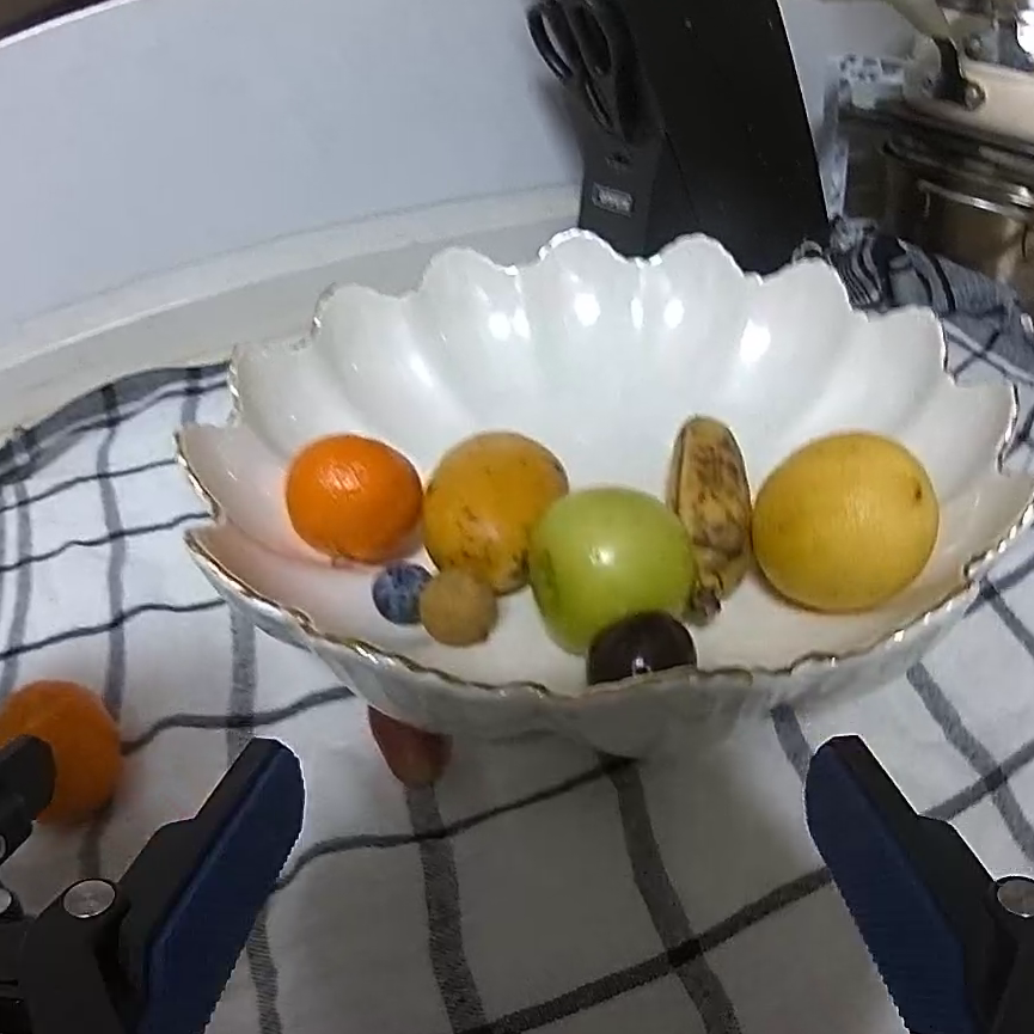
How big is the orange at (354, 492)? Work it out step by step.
Actual span: about 4.1 cm
Edges: (337, 558), (368, 438)
Span in the image = sqrt((368 - 337)^2 + (558 - 438)^2) = 124 px
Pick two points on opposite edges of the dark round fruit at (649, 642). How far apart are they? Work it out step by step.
Actual span: about 2.7 cm
Edges: (587, 656), (690, 634)
Span in the image = sqrt((690 - 587)^2 + (656 - 634)^2) = 105 px
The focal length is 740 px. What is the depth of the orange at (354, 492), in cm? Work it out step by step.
Distance from the camera = focal length * actual span / span in the image = 740 * 4.1 / 124 = 24.5 cm
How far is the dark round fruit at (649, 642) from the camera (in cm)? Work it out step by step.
Distance from the camera = focal length * actual span / span in the image = 740 * 2.7 / 105 = 19.0 cm
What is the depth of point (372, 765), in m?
0.204
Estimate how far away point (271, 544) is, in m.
0.227
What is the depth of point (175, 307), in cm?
40.8
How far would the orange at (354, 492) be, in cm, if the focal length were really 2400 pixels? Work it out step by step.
Distance from the camera = focal length * actual span / span in the image = 2400 * 4.1 / 124 = 79.4 cm
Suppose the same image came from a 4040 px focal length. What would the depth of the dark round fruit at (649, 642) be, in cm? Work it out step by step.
Distance from the camera = focal length * actual span / span in the image = 4040 * 2.7 / 105 = 103.9 cm
